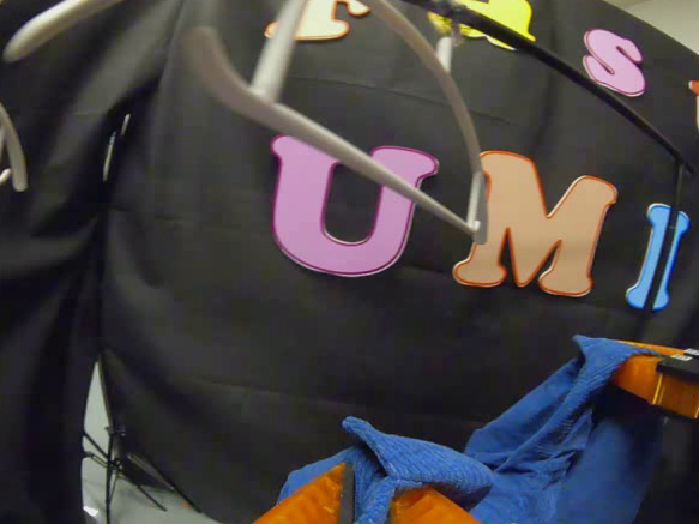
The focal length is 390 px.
**Is the distance from the camera to the surface at [411, 512] greater than the distance to the surface at [572, 251]? Write 1 for yes and 0 for no.**
0

**i need the depth for the surface at [258, 377]
I need it in cm. Use a full sentence.**
Looking through the camera, the surface at [258, 377] is about 81.7 cm away.

**How far is the surface at [411, 512] to the surface at [572, 251]? I need it in cm. Use a full sentence.**
Between the surface at [411, 512] and the surface at [572, 251], the distance is 79.8 cm.

**Between the surface at [199, 284] and the surface at [646, 277], how far is it? I need it in cm. Use a full sentence.**
The real-world distance between the surface at [646, 277] and the surface at [199, 284] is approximately 104.0 cm.

**Tell me the distance between the camera and the surface at [646, 277]. I need it in cm. Use a full sentence.**
Measured from the camera, the surface at [646, 277] is 71.7 cm away.

